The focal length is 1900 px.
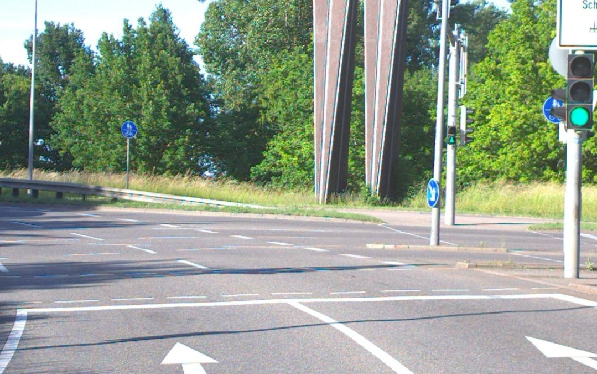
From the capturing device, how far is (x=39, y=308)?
73.9 ft

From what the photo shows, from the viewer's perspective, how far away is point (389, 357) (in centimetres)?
1611

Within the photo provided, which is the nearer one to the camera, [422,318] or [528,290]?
[422,318]

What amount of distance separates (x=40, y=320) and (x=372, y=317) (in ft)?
11.9

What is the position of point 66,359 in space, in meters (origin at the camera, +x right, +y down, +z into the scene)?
(-2.02, 1.48, 16.40)

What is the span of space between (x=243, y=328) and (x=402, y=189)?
162 ft

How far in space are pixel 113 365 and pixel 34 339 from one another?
2735mm

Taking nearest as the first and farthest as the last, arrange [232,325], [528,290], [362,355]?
[362,355], [232,325], [528,290]

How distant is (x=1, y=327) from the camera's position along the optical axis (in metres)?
19.9

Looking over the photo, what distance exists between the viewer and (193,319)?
20488 millimetres

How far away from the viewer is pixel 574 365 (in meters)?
15.6

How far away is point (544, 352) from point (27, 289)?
10.7 meters

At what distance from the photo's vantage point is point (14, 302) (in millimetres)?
23598

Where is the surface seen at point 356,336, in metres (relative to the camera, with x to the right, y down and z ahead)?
(0.55, 1.42, 18.18)

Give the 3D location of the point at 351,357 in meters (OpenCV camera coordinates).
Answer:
(0.45, 1.45, 16.18)

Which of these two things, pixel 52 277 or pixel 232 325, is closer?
pixel 232 325

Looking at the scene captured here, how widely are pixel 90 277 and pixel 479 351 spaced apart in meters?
12.4

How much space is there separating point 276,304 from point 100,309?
209cm

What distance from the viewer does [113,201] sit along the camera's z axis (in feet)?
191

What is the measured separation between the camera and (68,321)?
20.6 m

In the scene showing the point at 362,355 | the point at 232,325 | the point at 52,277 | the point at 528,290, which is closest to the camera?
the point at 362,355

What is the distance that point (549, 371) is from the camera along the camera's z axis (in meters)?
15.2
